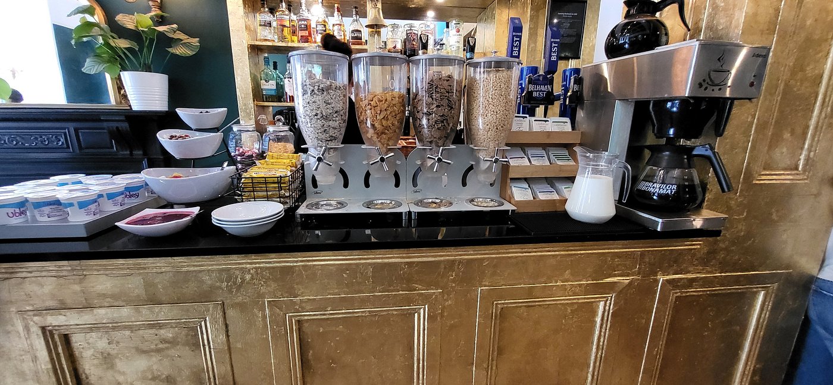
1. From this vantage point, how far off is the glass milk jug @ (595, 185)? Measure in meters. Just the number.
0.920
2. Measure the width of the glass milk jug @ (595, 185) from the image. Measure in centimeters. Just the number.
13.1
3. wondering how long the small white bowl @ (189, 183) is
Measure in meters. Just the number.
0.217
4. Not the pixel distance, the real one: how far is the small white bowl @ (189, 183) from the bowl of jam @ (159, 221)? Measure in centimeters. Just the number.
14.5
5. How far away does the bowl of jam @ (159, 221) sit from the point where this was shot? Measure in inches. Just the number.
33.0
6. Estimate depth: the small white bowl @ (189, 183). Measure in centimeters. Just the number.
95.6
